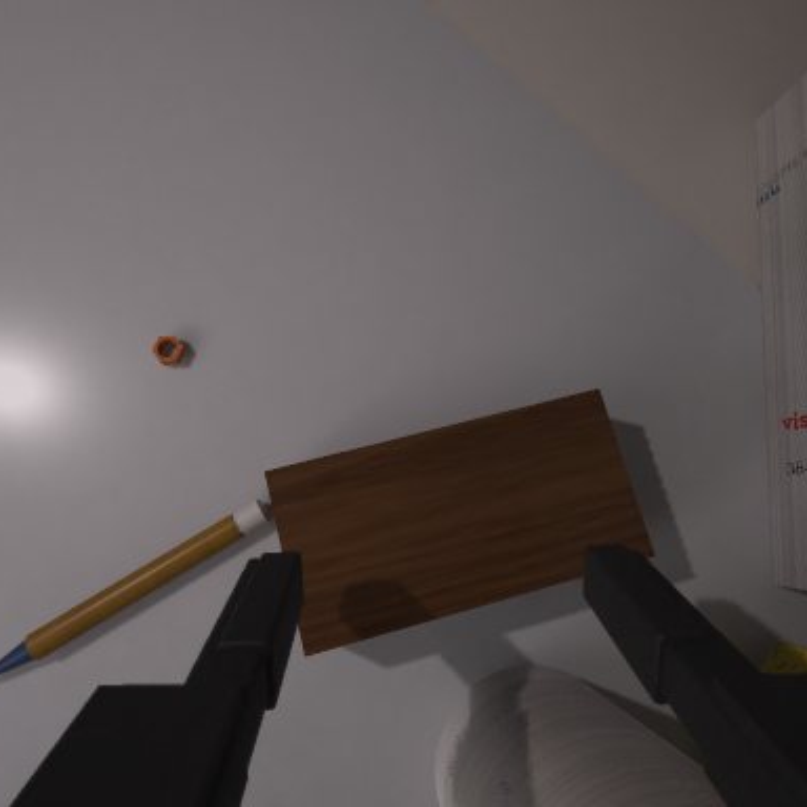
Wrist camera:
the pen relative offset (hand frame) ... 9.7 cm left, 2.7 cm down, 3.9 cm forward
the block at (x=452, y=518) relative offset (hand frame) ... 0.7 cm right, 0.0 cm up, 3.5 cm forward
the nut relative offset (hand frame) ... 9.4 cm left, 5.1 cm up, 7.7 cm forward
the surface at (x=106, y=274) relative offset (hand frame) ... 12.1 cm left, 7.6 cm up, 8.8 cm forward
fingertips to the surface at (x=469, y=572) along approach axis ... 2.9 cm
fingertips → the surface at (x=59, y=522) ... 13.8 cm
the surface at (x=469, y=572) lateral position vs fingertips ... 1.2 cm right
